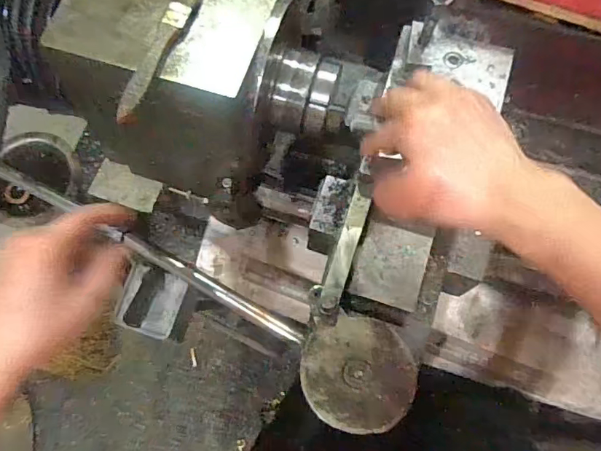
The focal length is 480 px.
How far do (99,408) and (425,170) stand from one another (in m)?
1.19

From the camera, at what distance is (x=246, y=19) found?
40.2 cm

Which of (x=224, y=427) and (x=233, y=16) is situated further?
(x=224, y=427)

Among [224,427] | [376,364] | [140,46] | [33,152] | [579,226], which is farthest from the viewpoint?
[224,427]

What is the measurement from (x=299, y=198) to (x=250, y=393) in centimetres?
88.4

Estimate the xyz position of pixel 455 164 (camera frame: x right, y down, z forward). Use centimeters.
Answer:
(9.1, -3.5, 30.2)

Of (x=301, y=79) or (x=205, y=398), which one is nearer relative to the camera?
(x=301, y=79)

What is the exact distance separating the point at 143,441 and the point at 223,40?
1122 mm

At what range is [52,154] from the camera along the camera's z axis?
615mm

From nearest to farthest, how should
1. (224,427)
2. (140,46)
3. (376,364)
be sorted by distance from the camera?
(140,46) < (376,364) < (224,427)

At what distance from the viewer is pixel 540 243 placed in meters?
0.29

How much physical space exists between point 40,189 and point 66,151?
0.14 meters

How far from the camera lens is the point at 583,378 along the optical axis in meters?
0.59

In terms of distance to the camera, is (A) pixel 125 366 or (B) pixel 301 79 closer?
(B) pixel 301 79

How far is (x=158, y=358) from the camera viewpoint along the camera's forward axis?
4.106 ft

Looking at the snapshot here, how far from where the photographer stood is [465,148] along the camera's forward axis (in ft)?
0.99

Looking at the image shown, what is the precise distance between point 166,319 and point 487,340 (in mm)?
421

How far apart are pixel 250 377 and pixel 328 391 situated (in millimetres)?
900

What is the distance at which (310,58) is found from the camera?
1.468 feet

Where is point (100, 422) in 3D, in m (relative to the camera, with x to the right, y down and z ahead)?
(-0.536, 0.528, 1.176)

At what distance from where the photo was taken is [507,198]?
0.29 metres

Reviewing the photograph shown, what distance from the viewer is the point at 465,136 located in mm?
305

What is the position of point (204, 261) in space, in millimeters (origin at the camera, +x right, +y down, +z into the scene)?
(-132, 51, 630)
